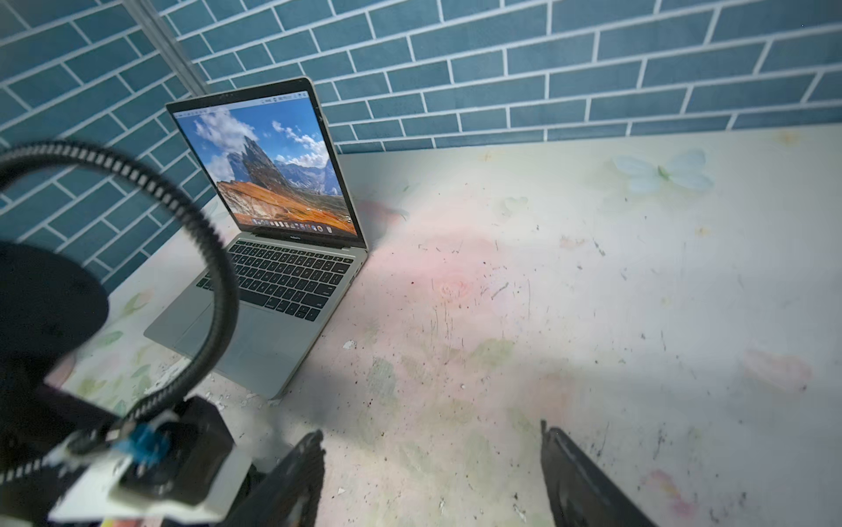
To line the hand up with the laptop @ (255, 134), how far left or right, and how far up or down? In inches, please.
Left: 9in and up: 3in.
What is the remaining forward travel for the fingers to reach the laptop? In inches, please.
14in.
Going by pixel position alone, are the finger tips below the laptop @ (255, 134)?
Yes.
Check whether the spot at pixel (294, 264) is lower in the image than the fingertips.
No.
